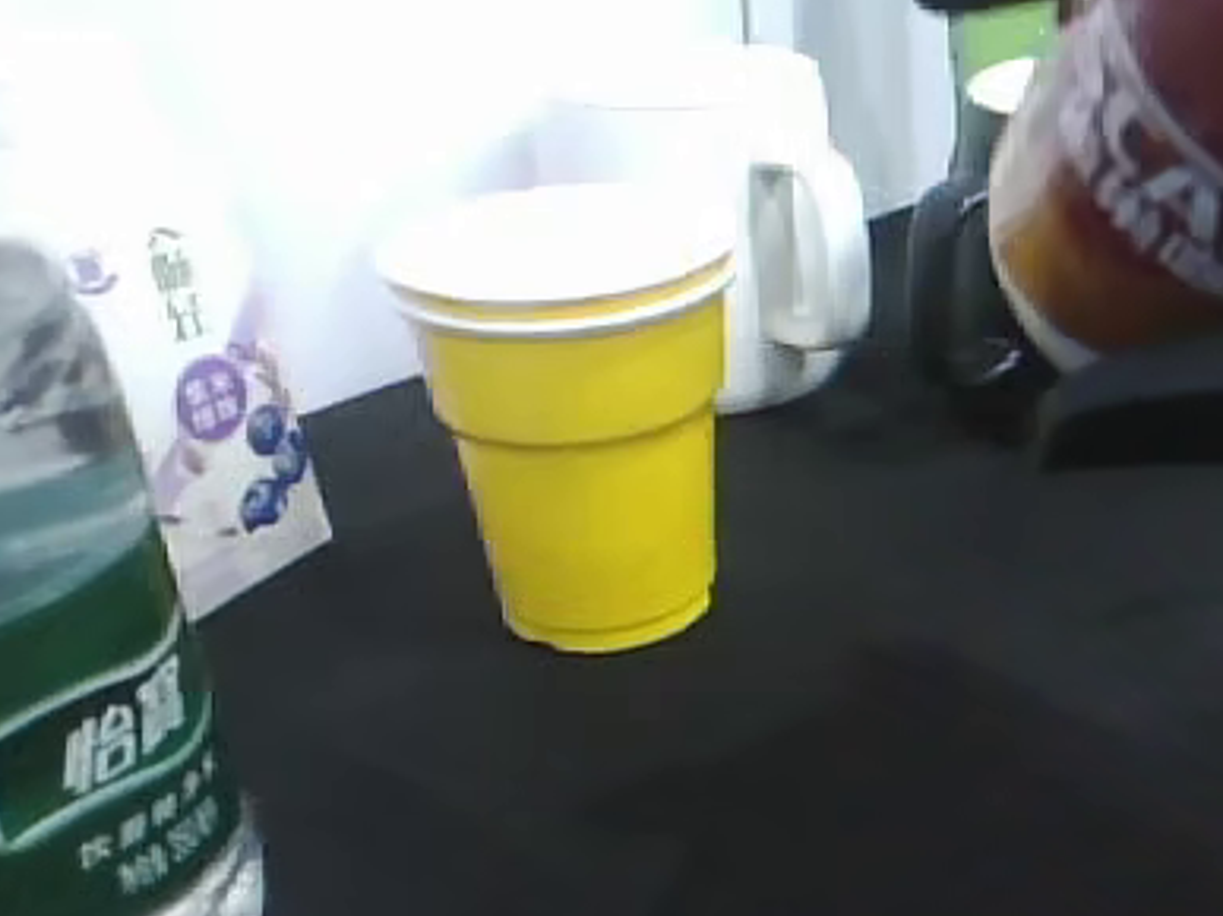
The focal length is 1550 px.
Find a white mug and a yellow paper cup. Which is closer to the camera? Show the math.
White mug: pixel (734, 115), depth ≈ 41.7 cm
Yellow paper cup: pixel (560, 304), depth ≈ 28.9 cm
Compare the depths: 28.9 < 41.7
Closer: yellow paper cup
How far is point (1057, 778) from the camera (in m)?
0.282
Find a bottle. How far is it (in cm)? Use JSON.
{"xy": [39, 832], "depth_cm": 21.0}
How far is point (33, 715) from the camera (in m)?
0.204
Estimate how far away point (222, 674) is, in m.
0.330
